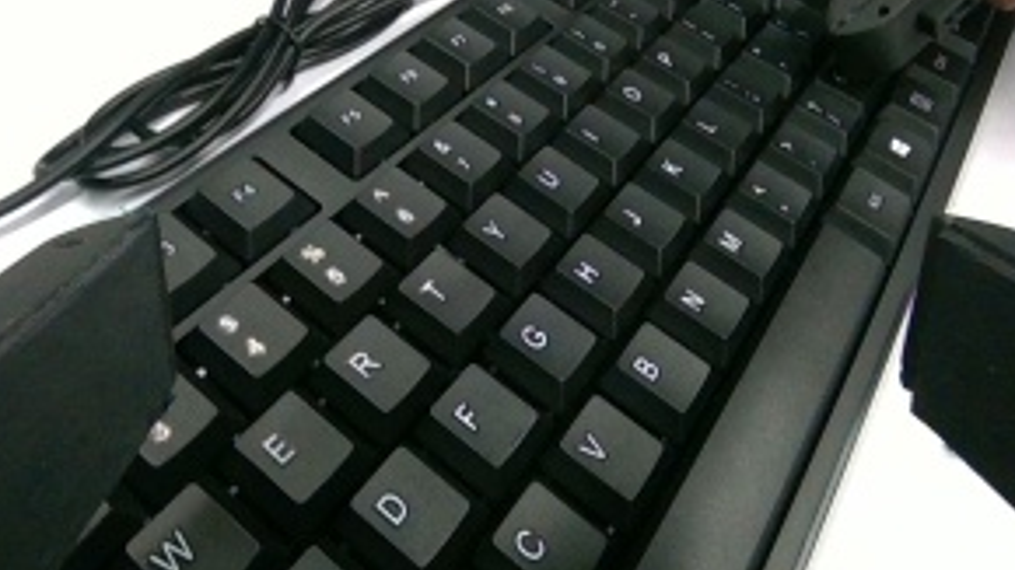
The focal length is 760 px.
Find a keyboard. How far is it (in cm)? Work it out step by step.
Location: (544, 264)
Edges: (246, 136), (875, 380)
Size in the image = √((875 - 246)² + (380 - 136)²) = 675 px
Real size ≈ 13.5 cm
Depth = focal length · real size / size in the image = 760 · 13.5 / 675 = 15.2 cm
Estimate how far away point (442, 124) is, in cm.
16.5
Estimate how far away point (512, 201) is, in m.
0.160
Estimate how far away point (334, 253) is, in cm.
13.8
